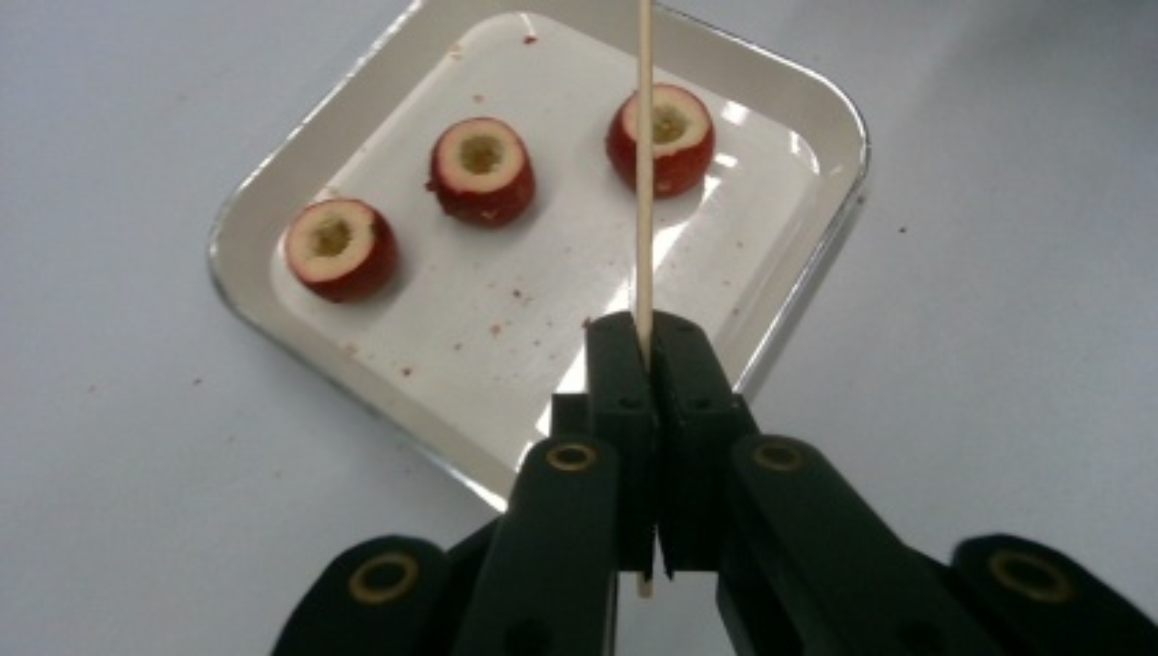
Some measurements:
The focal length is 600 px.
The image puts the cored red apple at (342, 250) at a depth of 17.0 cm.
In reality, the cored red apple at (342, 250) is 2.9 cm wide.
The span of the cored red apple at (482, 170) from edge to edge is 2.8 cm.
